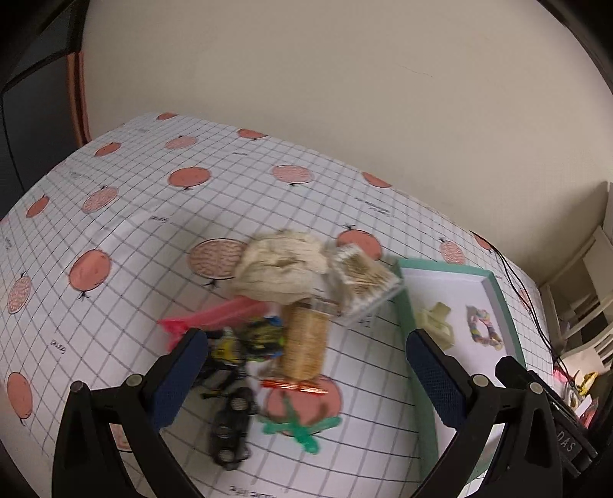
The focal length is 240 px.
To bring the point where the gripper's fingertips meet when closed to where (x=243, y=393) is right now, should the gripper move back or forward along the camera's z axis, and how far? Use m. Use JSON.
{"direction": "forward", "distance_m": 0.025}

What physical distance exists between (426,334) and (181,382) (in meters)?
0.108

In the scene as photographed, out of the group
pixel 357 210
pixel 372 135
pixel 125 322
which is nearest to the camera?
pixel 125 322

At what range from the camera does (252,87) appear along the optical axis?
17.43 inches

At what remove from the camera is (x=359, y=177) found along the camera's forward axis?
17.22 inches

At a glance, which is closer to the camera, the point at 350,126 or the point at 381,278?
the point at 381,278

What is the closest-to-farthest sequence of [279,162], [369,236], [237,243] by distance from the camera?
[237,243], [369,236], [279,162]

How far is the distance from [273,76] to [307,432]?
633 mm

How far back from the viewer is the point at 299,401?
0.609 feet

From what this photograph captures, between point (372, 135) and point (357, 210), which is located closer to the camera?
point (357, 210)

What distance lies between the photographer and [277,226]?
30.7 cm

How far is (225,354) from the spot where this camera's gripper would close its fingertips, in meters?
0.065

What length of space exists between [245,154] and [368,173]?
0.823 feet

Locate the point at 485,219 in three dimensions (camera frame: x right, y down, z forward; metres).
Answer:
(0.446, -0.109, 0.453)

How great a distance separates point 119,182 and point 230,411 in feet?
1.296

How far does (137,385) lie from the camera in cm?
5.8

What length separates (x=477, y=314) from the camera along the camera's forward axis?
0.958 feet

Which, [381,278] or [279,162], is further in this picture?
[279,162]

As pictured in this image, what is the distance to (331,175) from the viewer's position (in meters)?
0.419

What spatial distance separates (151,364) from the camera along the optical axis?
0.557 feet

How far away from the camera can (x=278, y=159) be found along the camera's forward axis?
1.359 ft

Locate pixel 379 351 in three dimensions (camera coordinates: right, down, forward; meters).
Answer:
(0.079, 0.094, 0.232)

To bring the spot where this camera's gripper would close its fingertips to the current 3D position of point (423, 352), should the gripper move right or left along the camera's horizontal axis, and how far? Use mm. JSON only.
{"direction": "right", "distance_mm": 52}

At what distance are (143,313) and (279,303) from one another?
5.59 inches

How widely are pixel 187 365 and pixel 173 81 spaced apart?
2.614 feet

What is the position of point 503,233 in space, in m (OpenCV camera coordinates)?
(0.514, -0.077, 0.448)

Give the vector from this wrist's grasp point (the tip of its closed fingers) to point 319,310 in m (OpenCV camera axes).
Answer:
(0.014, 0.009, 0.087)
